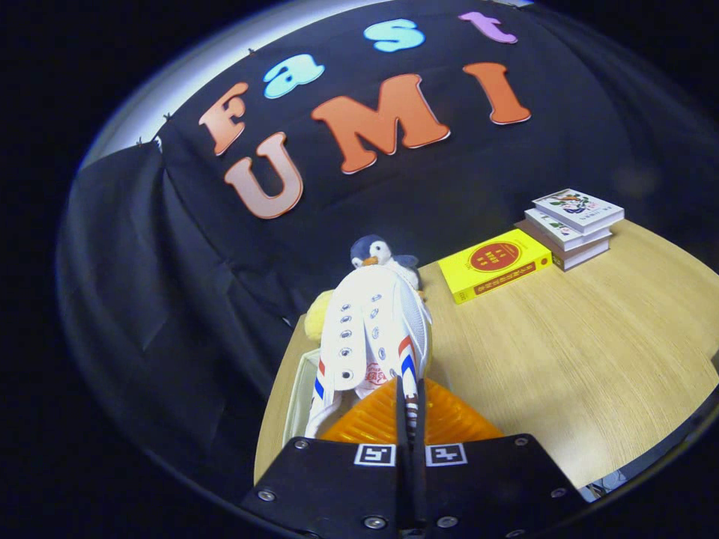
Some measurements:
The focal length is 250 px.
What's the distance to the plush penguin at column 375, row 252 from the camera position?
Approx. 595 mm.
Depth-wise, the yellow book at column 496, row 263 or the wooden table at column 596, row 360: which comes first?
The wooden table.
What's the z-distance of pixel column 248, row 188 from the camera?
Approx. 850 mm.
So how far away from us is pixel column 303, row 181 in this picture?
Approx. 805 mm.
